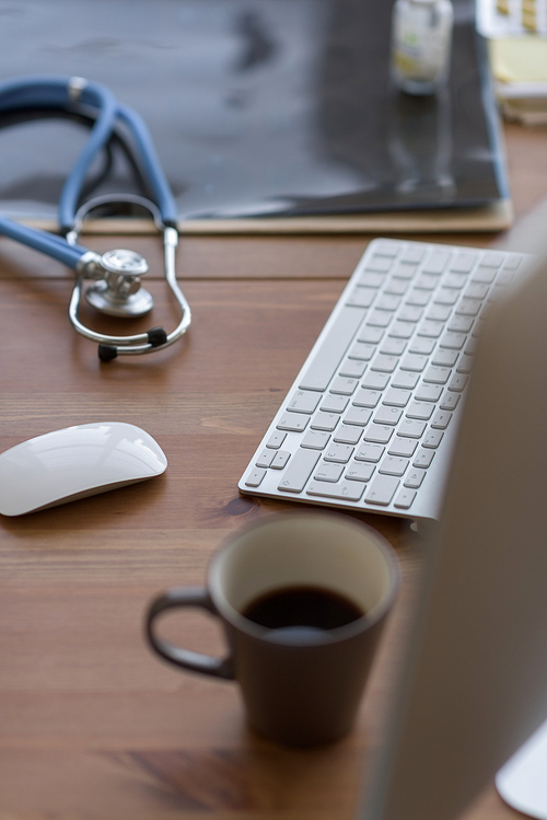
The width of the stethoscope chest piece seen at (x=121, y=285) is 0.049 m.
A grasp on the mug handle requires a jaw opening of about 0.037 m.
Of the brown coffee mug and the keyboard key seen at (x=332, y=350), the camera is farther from the keyboard key.
